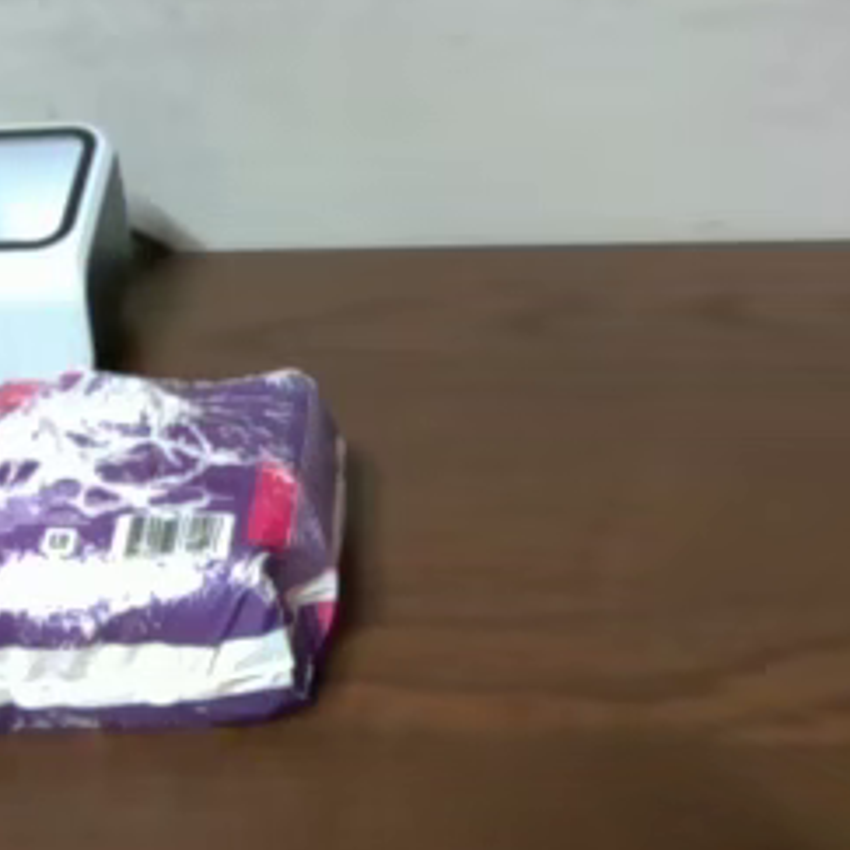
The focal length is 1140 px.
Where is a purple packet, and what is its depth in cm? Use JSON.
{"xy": [92, 592], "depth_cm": 30.0}
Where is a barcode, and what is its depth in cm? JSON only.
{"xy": [155, 533], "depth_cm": 31.1}
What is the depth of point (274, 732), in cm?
32.5
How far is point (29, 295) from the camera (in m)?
0.468
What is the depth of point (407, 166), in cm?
59.5
